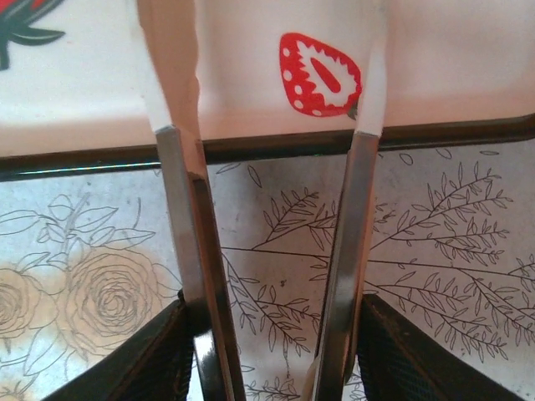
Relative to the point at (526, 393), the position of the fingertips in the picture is higher.
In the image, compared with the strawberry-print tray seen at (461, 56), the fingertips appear lower.
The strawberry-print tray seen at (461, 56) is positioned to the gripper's right.
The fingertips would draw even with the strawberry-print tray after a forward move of 69 mm.
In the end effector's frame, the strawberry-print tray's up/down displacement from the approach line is 66 mm up.
